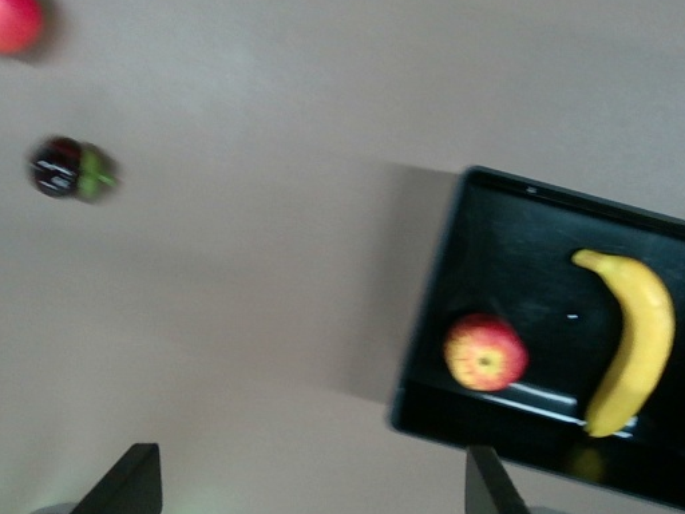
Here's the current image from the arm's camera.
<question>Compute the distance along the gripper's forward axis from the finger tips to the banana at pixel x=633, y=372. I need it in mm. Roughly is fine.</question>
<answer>approx. 324 millimeters</answer>
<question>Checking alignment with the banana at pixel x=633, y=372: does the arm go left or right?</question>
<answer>right</answer>
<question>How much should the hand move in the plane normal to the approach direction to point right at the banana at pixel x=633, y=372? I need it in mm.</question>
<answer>284 millimeters to the right, then 57 millimeters down</answer>
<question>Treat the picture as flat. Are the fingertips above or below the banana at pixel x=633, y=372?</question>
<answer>below</answer>
